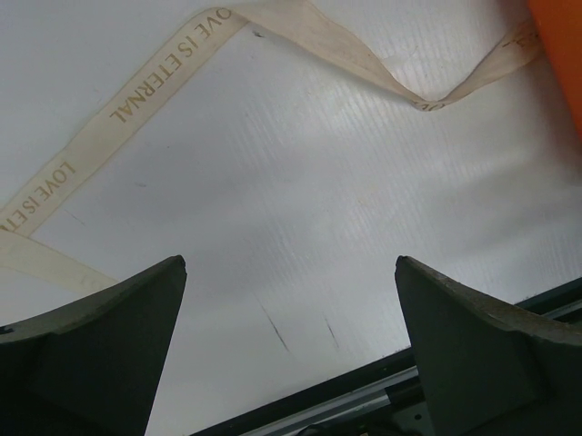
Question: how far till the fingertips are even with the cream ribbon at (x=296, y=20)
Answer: Around 0.163m forward.

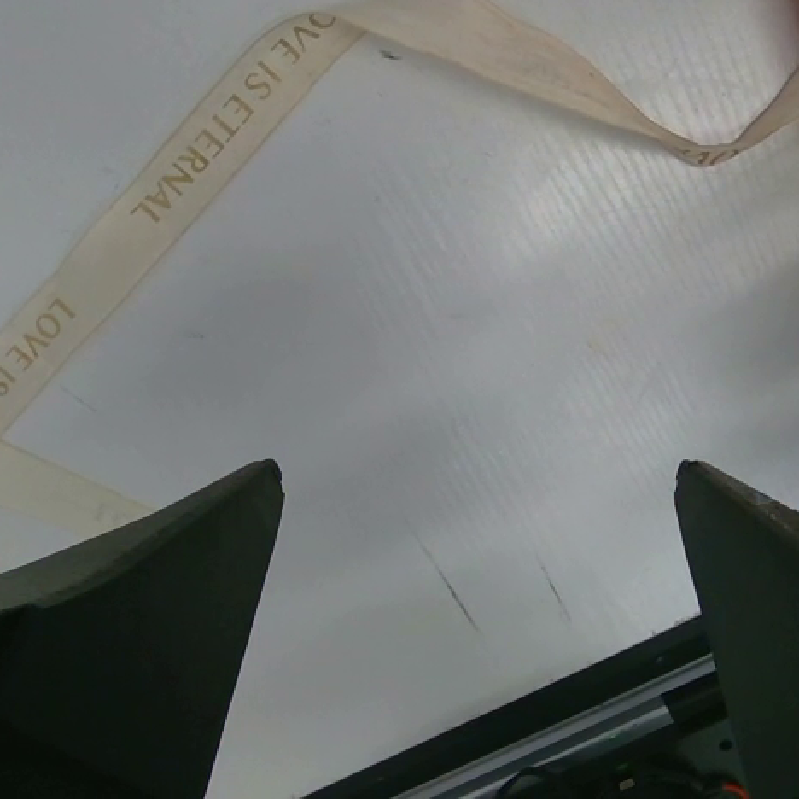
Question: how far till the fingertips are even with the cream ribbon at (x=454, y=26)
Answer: Around 0.174m forward.

